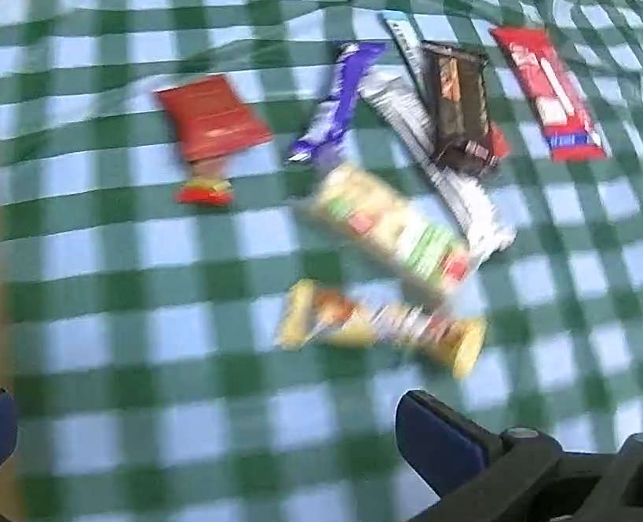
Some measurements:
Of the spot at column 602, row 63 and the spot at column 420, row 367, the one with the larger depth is the spot at column 602, row 63.
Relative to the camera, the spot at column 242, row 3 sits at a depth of 43.5 centimeters.
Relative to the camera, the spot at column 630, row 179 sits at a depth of 44.7 centimeters.
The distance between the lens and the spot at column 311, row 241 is 36.5 centimeters.
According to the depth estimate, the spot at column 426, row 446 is 12.6 centimeters from the camera.
